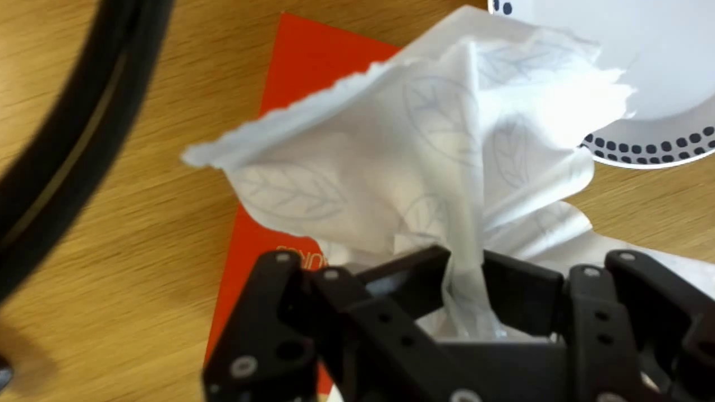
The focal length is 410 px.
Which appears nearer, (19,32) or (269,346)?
(269,346)

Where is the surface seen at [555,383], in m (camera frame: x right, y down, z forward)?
(0.039, 0.036, 0.080)

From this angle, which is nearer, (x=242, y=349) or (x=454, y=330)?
(x=242, y=349)

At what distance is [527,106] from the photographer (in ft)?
0.509

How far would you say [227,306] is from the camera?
0.879 feet

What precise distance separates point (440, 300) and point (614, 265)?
0.173ft

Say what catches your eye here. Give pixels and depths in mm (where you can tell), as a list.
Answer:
- dark cable (120, 88)
- book (255, 246)
- dot-rimmed plate (665, 54): 313 mm
- leaf-printed tissue (362, 168): 154 mm
- wooden table (149, 235): 303 mm

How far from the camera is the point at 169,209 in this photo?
0.301m

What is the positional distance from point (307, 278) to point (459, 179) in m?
0.061

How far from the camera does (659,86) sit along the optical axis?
31.7 centimetres

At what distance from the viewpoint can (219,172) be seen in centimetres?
30.0

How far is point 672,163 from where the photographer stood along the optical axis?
314 millimetres

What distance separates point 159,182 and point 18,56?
11.7cm

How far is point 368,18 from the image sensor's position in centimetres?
29.1

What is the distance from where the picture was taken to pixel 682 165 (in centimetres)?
33.5

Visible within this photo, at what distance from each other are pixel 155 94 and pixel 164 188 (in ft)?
0.215

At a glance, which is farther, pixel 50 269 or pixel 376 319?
pixel 50 269

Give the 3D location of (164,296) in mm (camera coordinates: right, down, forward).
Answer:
(-146, 72, 312)
